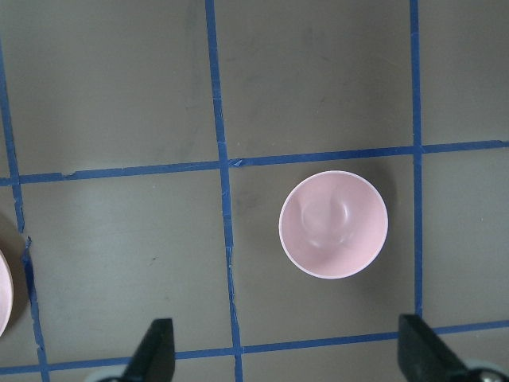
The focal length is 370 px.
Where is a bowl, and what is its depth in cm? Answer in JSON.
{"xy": [332, 218], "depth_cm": 44.4}
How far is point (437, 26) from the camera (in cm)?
42.5
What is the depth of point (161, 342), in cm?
12.7
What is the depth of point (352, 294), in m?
0.466
